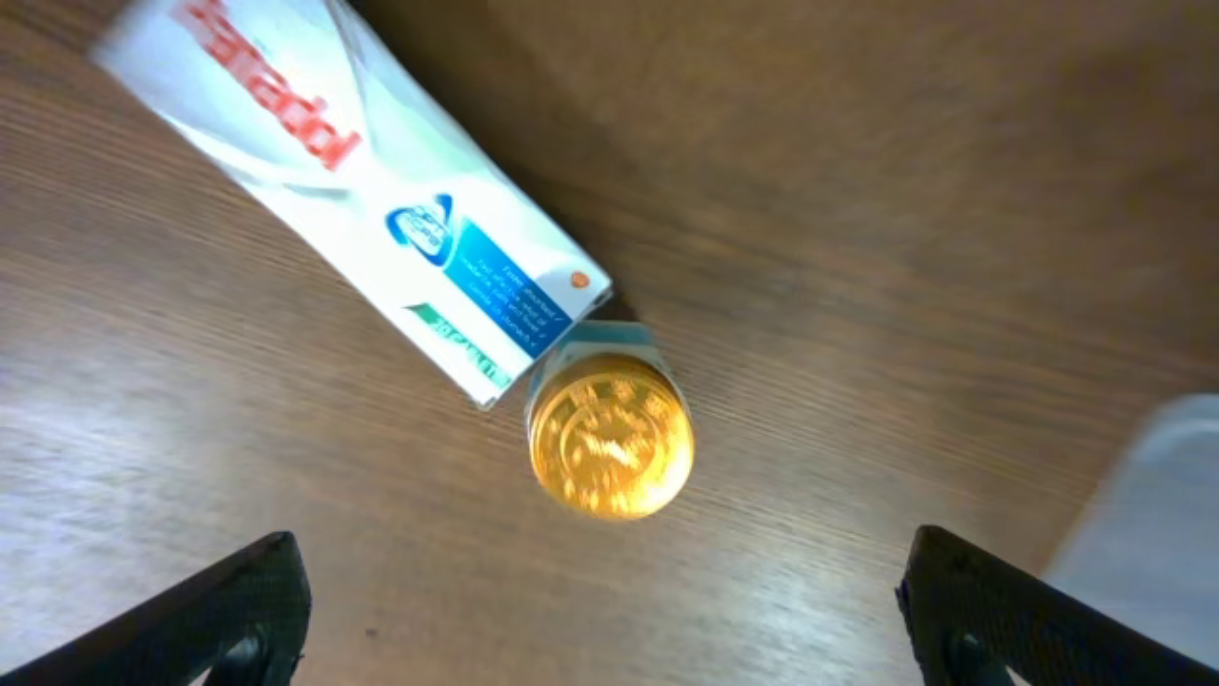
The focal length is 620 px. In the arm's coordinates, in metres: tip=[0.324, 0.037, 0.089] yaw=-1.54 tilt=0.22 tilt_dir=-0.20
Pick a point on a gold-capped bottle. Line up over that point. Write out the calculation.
Gold-capped bottle: pixel (606, 416)
Going straight down, the gripper lands at: (598, 438)
Offset right in the picture ≈ 0.002 m
Offset up in the picture ≈ 0.006 m
Picture right, in the arm's axes = (cos(yaw), sin(yaw)) = (cos(-1.54), sin(-1.54)) = (0.031, -1.000)
Picture up, in the arm's axes = (-sin(yaw), cos(yaw)) = (1.000, 0.031)
Move = offset right * picture right + offset up * picture up = 0.002 * (0.031, -1.000) + 0.006 * (1.000, 0.031) = (0.006, -0.002) m
Goal = tip + move = (0.324, 0.037) + (0.006, -0.002) = (0.330, 0.035) m
Distance to move = sqrt(0.006^2 + (-0.002)^2) = 0.006 m
Already lined up (within 0.02 m)? 0.006 < 0.02, so yes
